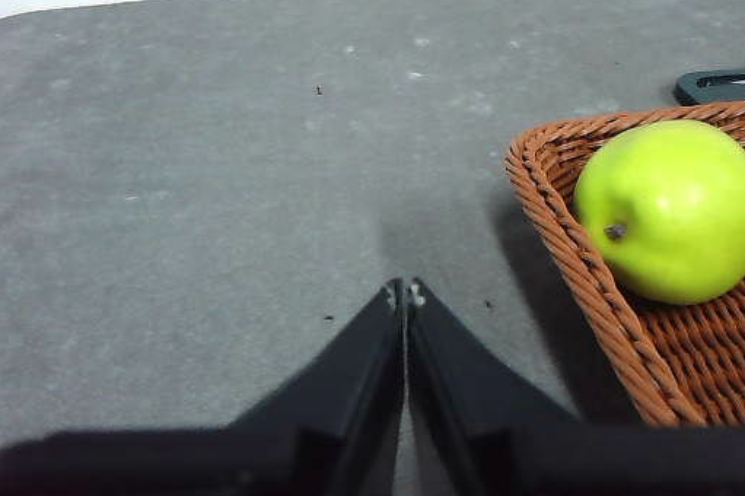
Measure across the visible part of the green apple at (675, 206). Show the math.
Actual size ~ 7.2 cm
Edge pixels: (618, 134), (737, 283)
Size in pixels = sqrt((737 - 618)**2 + (283 - 134)**2) = 191 px
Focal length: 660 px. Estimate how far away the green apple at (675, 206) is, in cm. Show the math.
Depth = focal length * actual size / size in pixels = 660 * 7.2 / 191 = 24.9 cm
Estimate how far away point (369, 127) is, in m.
0.457
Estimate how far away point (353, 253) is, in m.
0.342
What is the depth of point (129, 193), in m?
0.398
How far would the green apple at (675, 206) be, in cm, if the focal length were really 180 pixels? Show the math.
Depth = focal length * actual size / size in pixels = 180 * 7.2 / 191 = 6.8 cm
